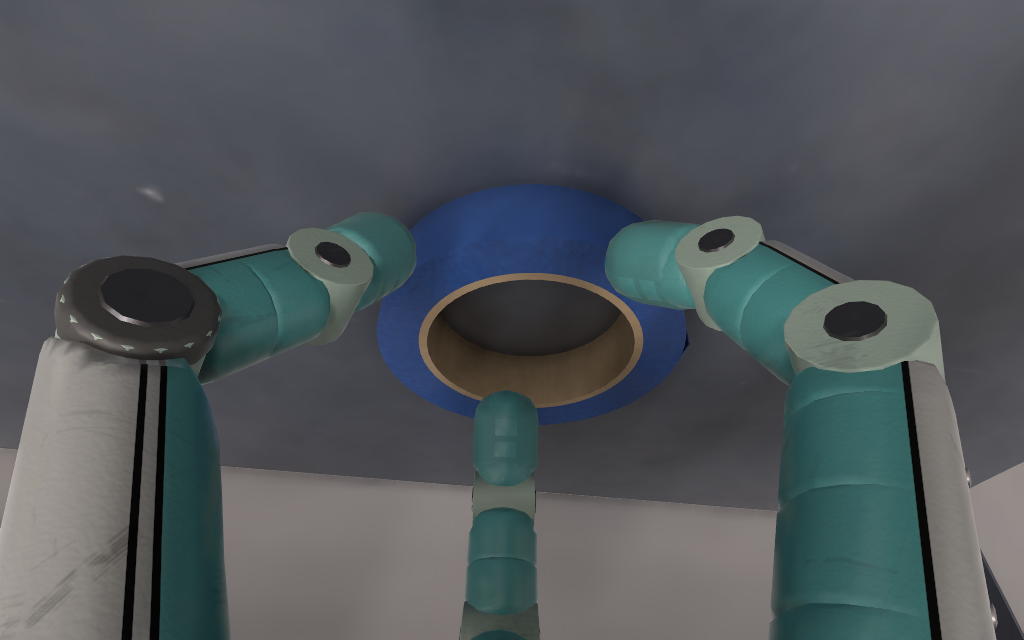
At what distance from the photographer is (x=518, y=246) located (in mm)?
162

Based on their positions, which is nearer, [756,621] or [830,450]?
[830,450]

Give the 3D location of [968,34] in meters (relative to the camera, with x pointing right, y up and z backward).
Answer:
(0.115, 0.072, -0.137)

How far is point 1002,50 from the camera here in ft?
0.460

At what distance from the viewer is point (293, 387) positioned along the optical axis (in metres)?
0.271

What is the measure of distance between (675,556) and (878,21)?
34.8 cm

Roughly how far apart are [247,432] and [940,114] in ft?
1.098

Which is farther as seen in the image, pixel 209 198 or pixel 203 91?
pixel 209 198

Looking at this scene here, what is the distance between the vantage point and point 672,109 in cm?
15.4

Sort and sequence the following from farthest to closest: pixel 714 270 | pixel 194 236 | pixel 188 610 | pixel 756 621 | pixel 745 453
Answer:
1. pixel 756 621
2. pixel 745 453
3. pixel 194 236
4. pixel 714 270
5. pixel 188 610

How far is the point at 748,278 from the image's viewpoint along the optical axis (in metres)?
0.090

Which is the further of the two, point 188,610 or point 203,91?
point 203,91

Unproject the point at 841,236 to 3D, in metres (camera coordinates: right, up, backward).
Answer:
(0.114, 0.029, -0.189)

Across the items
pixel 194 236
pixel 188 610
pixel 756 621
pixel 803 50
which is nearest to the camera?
pixel 188 610

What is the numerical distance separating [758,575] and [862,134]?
334 millimetres

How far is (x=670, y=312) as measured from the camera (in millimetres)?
184

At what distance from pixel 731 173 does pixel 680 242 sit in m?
0.078

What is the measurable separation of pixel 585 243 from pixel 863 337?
0.318ft

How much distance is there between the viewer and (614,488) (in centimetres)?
36.0

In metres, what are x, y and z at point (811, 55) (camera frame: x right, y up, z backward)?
(0.078, 0.069, -0.142)

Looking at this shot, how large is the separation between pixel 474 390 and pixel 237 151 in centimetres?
12.2

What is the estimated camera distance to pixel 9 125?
16.2 centimetres

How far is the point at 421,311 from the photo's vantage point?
0.186 m
